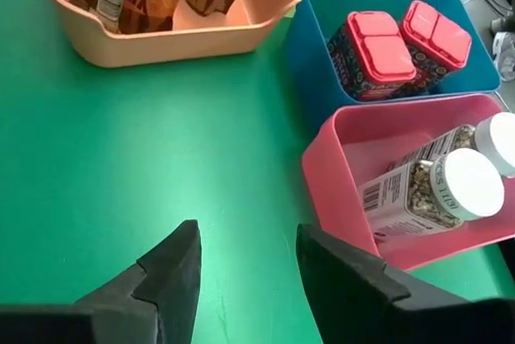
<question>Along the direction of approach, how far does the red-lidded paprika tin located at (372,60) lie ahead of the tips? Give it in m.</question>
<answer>About 0.184 m.</answer>
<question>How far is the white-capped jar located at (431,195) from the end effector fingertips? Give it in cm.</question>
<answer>About 17.6 cm.</answer>
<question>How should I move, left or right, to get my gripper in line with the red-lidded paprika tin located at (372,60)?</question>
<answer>Right.</answer>
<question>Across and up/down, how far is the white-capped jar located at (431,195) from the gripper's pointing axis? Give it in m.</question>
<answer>Right by 0.134 m, down by 0.033 m.</answer>
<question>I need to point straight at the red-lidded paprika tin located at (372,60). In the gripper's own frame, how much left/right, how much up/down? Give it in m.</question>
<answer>Right by 0.112 m, up by 0.053 m.</answer>
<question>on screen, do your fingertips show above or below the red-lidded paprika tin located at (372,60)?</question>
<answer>Below.</answer>
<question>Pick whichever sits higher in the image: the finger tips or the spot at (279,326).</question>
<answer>The finger tips.</answer>
